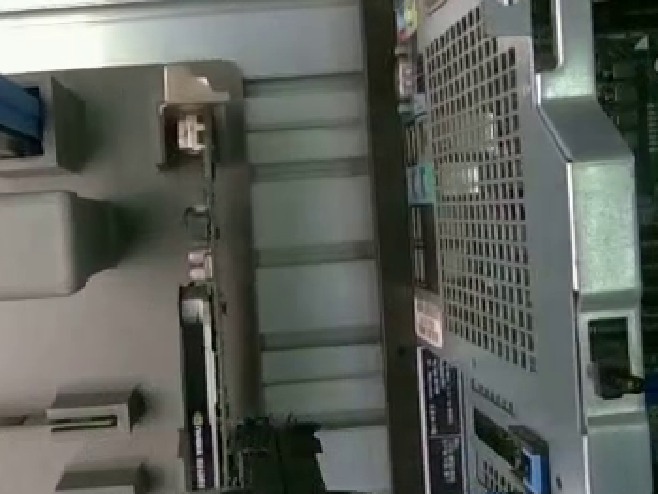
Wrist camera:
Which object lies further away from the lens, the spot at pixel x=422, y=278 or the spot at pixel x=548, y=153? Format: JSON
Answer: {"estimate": "spot at pixel x=422, y=278"}
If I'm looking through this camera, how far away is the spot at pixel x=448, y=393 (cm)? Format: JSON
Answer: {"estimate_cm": 34.6}
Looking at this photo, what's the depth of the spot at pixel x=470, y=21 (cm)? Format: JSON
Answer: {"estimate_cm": 24.7}
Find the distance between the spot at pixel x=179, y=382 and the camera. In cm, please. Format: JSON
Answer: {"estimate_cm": 33.9}
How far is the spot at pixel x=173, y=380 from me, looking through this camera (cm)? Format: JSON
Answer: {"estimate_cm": 33.9}
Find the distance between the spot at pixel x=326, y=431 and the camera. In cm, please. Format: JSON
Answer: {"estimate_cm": 35.4}
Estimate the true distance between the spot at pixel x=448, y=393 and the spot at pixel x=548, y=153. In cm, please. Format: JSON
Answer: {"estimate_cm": 17.3}
